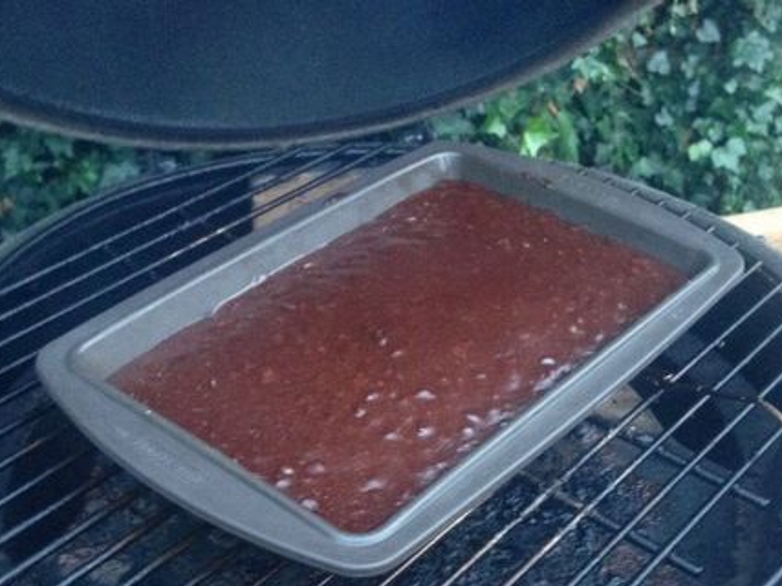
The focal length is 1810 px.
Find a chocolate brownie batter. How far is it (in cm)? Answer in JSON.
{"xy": [398, 347], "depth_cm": 94.3}
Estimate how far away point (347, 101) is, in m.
1.078
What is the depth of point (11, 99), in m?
0.967
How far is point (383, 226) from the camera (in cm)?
104.8
